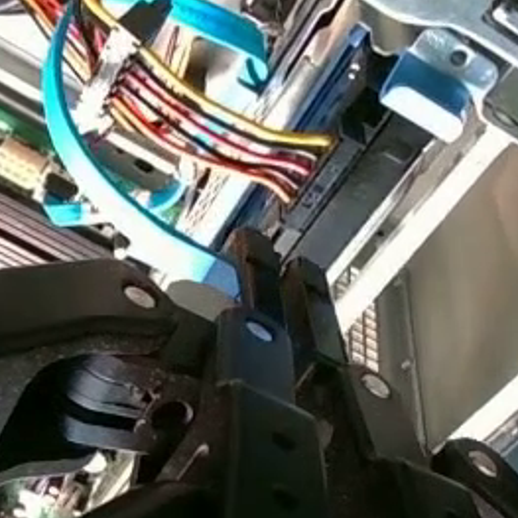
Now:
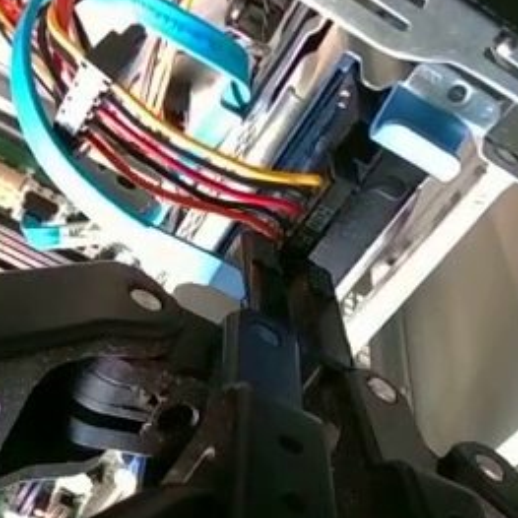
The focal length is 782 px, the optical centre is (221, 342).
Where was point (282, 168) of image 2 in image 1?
[298, 130]
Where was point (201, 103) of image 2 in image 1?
[217, 86]
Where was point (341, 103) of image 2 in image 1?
[352, 75]
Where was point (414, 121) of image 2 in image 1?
[420, 84]
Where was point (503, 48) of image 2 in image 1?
[499, 12]
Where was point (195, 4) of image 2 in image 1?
out of view
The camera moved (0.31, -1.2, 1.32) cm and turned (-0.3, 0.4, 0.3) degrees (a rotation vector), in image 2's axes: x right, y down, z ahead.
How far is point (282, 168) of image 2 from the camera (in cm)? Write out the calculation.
Same point in image 1: (298, 130)
Lens distortion: small
With the camera's turn undone = (298, 130) rotated by (0.3, -0.4, -0.3) degrees = (291, 125)
Disparity in y = 125 - 168 = -43 px
Pixels from centre = 125 - 342 = -217 px
Depth = (focal length · move down - pixels from centre · move ahead) / disparity = (782 · (-1.2) - (-217) · 1.32) / (-43) = (-938.4 - (-286.44)) / (-43) = -651.96 / (-43) = 15.2 cm
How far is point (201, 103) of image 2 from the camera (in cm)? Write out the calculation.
Same point in image 1: (217, 86)
Lens distortion: small
With the camera's turn undone = (217, 86) rotated by (0.3, -0.4, -0.3) degrees = (210, 81)
Disparity in y = 81 - 103 = -22 px
Pixels from centre = 81 - 342 = -261 px
Depth = (focal length · move down - pixels from centre · move ahead) / disparity = (782 · (-1.2) - (-261) · 1.32) / (-22) = (-938.4 - (-344.52)) / (-22) = -593.88 / (-22) = 27.0 cm
